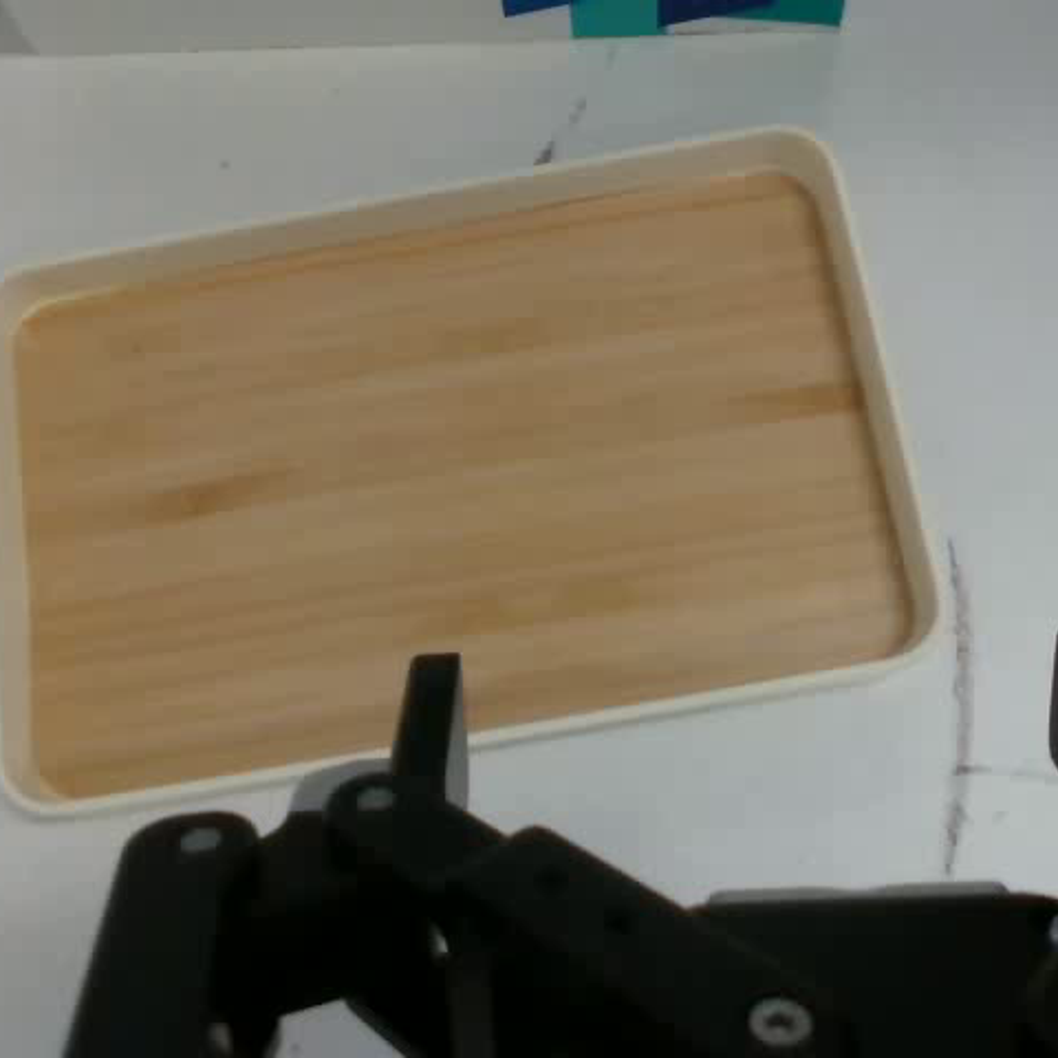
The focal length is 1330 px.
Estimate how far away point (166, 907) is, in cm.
11.8
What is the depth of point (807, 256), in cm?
45.5
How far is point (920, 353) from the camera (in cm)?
44.8
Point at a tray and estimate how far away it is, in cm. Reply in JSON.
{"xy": [444, 474], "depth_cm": 44.3}
